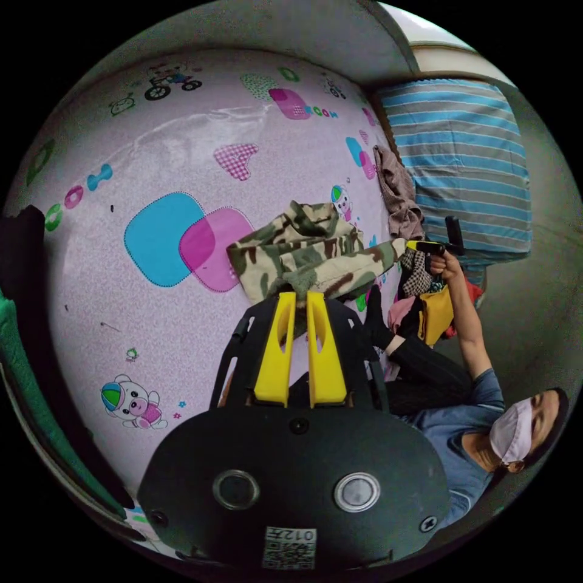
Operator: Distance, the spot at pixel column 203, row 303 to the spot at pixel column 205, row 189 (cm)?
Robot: 19.8 cm
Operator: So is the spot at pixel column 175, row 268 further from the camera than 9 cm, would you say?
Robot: yep
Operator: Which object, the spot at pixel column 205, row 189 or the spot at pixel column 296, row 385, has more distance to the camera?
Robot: the spot at pixel column 296, row 385
